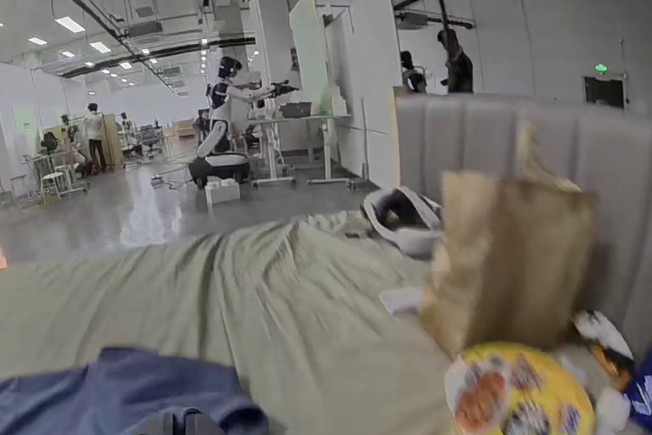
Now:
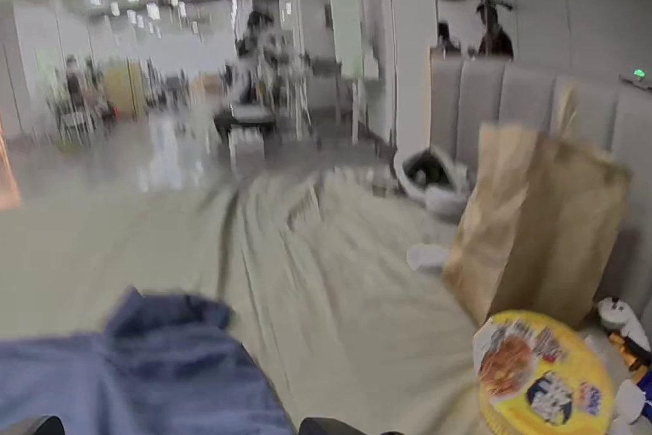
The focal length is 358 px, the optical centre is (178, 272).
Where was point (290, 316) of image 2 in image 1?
[269, 371]
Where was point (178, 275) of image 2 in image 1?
[160, 336]
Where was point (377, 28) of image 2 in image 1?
[342, 66]
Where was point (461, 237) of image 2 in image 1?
[431, 281]
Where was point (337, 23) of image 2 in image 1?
[304, 65]
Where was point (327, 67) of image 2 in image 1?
[296, 109]
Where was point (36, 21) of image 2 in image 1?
[12, 79]
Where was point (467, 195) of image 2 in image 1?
[437, 234]
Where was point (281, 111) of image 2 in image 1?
[255, 155]
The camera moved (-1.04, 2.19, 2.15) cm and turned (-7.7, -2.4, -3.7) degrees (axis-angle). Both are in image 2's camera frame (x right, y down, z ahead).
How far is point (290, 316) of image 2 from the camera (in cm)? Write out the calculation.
Match in image 1: (269, 371)
Lens distortion: small
With the camera's turn undone = (269, 371) rotated by (7.7, 2.4, 3.7) degrees = (277, 328)
Parallax in x = 277 - 290 = -13 px
Pixels from centre = 277 - 178 = 99 px
Depth = (focal length · move right - pixels from centre · move ahead) / parallax = (358 · (-1.04) - 99 · 2.15) / (-13) = (-372.32 - 212.85) / (-13) = -585.17 / (-13) = 45.0 cm
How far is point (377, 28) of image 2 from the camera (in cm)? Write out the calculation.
Match in image 1: (342, 66)
Lens distortion: too large to triangulate
Estimated depth ≈ 268.2 cm
